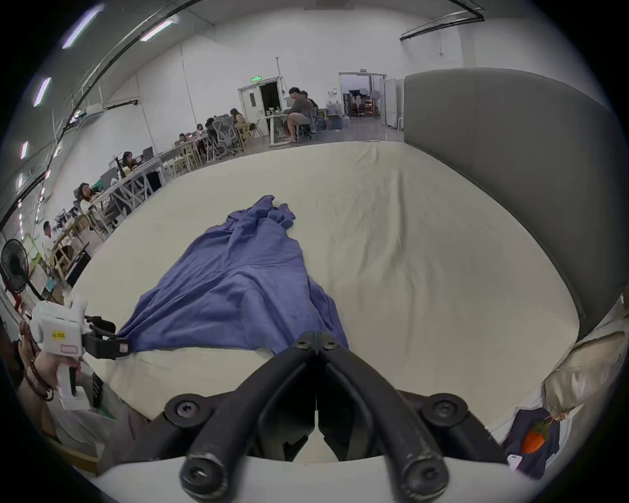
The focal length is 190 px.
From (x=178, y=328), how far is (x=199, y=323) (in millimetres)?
49

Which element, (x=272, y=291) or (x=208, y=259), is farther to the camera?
(x=208, y=259)

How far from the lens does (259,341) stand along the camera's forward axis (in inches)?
9.16

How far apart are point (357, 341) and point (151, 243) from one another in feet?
2.31

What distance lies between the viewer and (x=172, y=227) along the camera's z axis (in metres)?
0.55

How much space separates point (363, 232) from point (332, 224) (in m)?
0.08

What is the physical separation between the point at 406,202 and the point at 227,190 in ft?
2.20

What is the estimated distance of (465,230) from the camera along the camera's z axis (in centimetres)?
35.9

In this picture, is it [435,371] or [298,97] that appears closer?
[435,371]

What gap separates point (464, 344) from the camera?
7.46 inches

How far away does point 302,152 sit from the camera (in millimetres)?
1011

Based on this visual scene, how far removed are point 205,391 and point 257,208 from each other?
1.351 ft

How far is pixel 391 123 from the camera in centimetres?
513.2

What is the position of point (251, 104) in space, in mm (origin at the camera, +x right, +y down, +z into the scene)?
(-2204, -5159, 4967)

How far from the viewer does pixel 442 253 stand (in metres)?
0.32

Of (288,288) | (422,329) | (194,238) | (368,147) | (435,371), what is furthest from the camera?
(368,147)

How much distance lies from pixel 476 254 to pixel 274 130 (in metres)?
4.61

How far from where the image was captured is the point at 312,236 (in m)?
0.40

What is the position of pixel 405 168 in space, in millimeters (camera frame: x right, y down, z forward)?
(382, -348, 670)

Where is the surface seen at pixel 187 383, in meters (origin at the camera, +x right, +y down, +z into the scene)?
(-0.189, 0.196, 0.187)

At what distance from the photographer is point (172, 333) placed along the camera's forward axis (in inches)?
9.73

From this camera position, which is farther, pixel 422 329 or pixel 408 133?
pixel 408 133

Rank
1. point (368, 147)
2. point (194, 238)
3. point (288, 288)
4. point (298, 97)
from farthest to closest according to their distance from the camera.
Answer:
point (298, 97) > point (368, 147) > point (194, 238) > point (288, 288)
